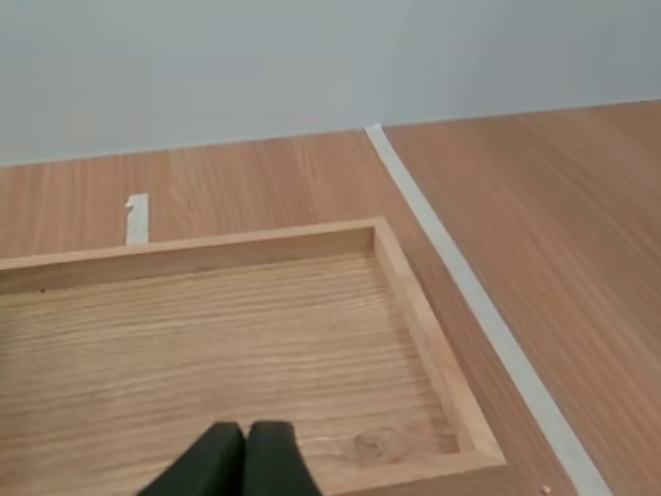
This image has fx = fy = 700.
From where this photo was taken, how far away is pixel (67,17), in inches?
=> The depth is 16.3 inches.
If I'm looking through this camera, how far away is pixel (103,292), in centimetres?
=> 33.2 centimetres from the camera.
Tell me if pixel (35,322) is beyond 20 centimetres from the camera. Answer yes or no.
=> Yes
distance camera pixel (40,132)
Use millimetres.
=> I'd say 450 millimetres.
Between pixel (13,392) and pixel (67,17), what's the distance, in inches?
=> Straight line: 9.5 inches.
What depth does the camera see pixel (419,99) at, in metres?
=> Depth: 0.493 metres.
